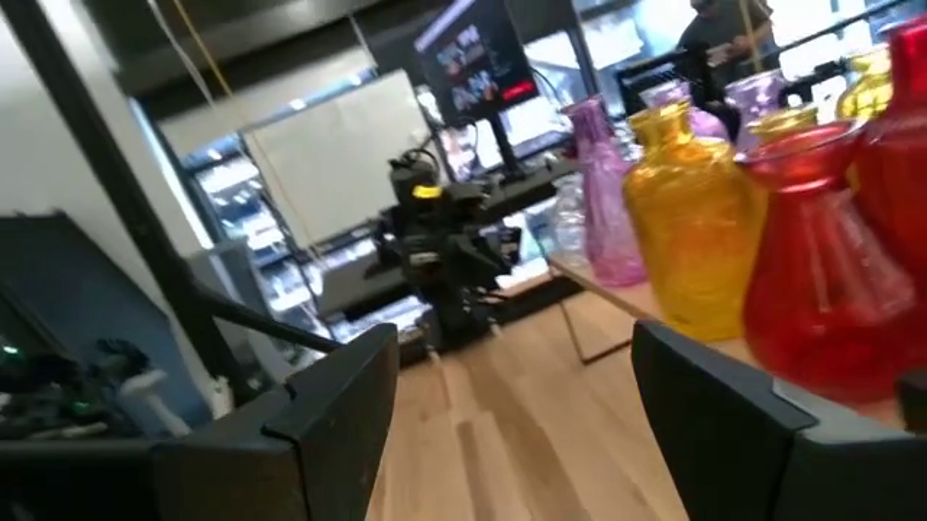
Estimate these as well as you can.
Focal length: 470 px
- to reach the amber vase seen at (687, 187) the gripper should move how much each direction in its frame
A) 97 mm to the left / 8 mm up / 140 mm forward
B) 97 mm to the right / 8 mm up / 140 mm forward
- B
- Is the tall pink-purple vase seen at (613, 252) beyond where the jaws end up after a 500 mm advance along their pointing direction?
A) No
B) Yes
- A
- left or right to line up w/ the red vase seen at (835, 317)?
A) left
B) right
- B
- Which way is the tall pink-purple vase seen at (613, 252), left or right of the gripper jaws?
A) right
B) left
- A
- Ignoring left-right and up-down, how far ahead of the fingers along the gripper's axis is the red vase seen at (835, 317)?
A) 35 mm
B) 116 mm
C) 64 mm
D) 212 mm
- C
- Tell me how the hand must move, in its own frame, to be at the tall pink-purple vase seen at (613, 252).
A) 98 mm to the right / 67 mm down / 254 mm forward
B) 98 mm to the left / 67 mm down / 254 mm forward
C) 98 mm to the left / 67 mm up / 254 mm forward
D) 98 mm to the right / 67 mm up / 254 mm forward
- A
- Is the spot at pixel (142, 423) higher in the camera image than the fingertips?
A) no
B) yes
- A
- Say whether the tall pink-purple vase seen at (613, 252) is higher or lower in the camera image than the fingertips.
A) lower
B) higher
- B
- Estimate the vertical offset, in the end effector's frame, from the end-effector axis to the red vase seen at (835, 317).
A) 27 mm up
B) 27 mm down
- B
